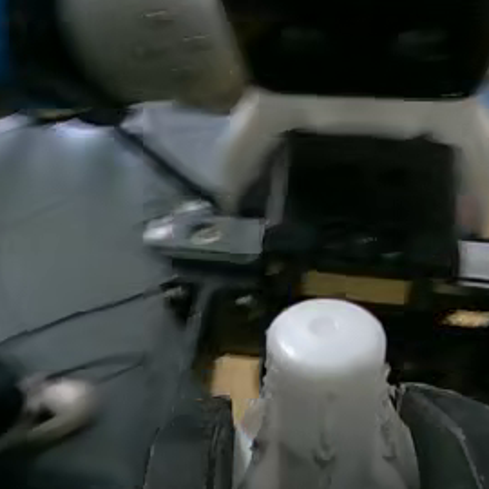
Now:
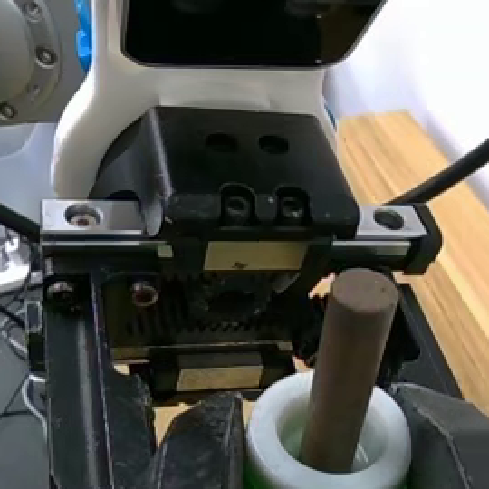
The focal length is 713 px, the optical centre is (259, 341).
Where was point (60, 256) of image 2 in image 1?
moved
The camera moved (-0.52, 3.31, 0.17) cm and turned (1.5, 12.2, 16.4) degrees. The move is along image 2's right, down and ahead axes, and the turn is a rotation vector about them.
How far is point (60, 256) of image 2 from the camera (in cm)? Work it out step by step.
Same point in image 1: it moved, so can't triangulate
Depth ≈ 12.7 cm
